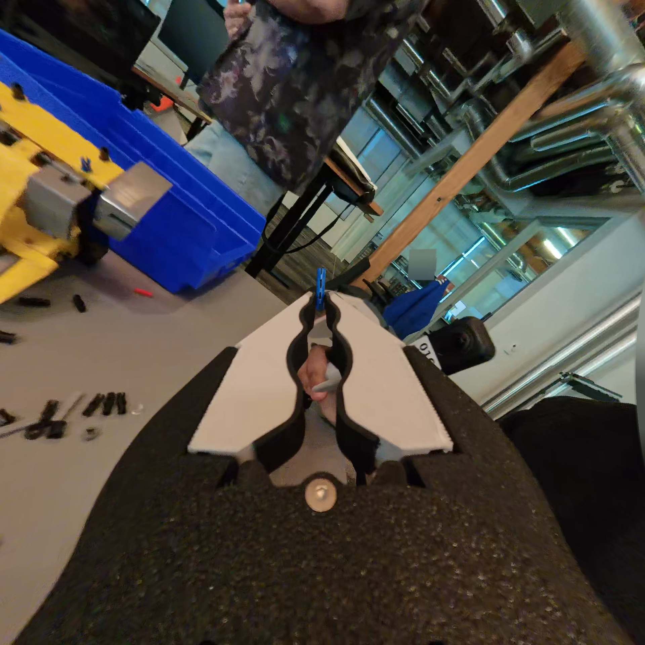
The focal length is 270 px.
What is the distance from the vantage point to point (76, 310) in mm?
221

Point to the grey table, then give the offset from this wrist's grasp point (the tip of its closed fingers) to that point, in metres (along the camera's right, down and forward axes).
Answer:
[104,349], offset (-0.172, 0.035, 0.061)

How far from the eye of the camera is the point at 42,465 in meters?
0.144

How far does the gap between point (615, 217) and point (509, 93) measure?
1.726 meters

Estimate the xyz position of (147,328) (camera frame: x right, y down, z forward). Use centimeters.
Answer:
(-16.6, 0.6, 25.7)

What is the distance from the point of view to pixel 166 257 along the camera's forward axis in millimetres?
295

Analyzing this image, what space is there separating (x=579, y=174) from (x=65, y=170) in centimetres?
419.4

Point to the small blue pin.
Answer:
(320, 288)

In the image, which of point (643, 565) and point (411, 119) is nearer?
point (643, 565)

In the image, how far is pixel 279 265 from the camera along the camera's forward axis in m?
3.159

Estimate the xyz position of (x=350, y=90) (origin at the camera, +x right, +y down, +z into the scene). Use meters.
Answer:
(0.068, -0.562, 0.656)

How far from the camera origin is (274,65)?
59.9 centimetres

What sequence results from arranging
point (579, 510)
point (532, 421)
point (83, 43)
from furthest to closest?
point (83, 43) > point (532, 421) > point (579, 510)

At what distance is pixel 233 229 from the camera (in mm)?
468

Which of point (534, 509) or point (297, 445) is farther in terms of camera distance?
point (297, 445)

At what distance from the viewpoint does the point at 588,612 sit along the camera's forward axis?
1.64 inches

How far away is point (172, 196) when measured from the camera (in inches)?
10.35

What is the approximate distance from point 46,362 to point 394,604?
24.0 centimetres

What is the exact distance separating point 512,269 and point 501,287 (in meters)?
0.304
